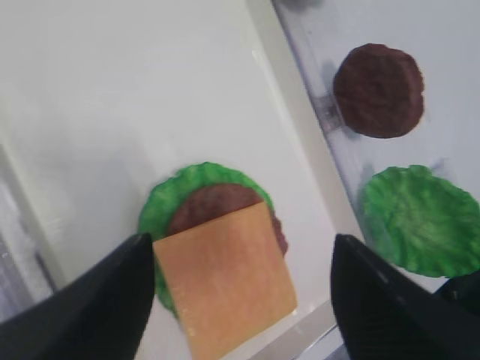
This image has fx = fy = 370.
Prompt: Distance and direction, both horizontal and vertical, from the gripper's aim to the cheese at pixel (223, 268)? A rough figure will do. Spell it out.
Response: left by one centimetre, down by eight centimetres

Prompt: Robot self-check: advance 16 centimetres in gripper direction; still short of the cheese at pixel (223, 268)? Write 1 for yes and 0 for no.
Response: 0

